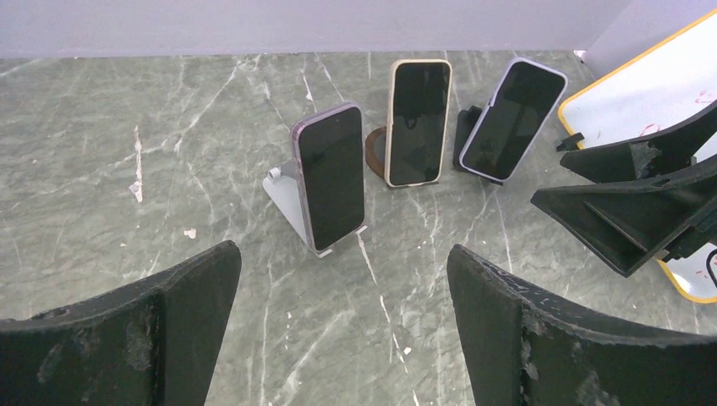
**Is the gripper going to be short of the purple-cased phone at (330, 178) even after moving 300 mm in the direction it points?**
no

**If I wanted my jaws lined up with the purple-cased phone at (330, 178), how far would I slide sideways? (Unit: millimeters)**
It's 21 mm to the left.

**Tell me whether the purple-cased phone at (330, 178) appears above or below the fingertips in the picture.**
In the picture, the purple-cased phone at (330, 178) is above the fingertips.

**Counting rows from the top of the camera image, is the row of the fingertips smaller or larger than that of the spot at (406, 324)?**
The row number is smaller for the fingertips.

